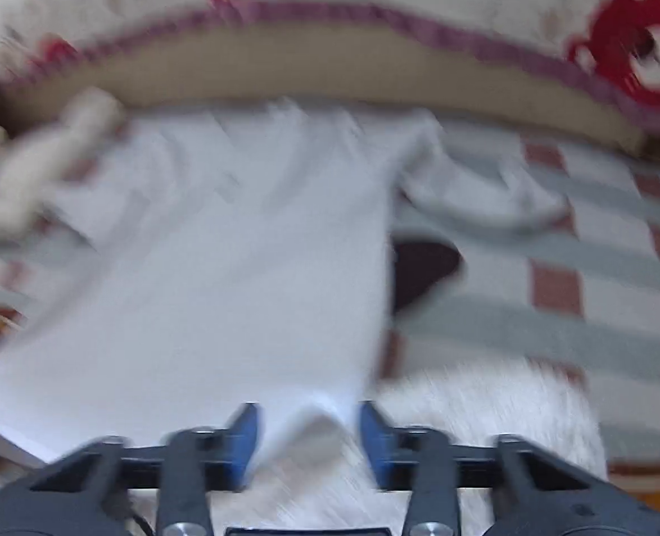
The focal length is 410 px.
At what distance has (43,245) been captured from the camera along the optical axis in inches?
25.06

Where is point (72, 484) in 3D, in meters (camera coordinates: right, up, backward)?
(-0.053, -0.043, -0.067)

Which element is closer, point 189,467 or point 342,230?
point 189,467

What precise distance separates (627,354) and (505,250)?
0.656ft

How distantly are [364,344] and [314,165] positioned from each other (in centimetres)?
32.8

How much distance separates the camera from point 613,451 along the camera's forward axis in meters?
0.322

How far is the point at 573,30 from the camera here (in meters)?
0.508

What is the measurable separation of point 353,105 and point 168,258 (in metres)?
0.425

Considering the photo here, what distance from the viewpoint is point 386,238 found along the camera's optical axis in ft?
1.751

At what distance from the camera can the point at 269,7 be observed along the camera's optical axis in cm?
56.9

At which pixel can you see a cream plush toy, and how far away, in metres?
[49,169], 0.687 metres

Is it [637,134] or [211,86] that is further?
[211,86]

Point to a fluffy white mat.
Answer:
(482, 406)

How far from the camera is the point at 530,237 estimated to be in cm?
51.2

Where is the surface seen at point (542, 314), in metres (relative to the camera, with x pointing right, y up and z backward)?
(0.243, -0.046, -0.439)

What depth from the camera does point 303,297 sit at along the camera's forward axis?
19.07 inches

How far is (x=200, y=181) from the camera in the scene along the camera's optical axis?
664 millimetres

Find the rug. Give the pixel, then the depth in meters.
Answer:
(622, 277), 0.456 meters

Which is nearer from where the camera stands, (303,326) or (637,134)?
(303,326)

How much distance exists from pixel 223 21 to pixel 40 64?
1.676 feet
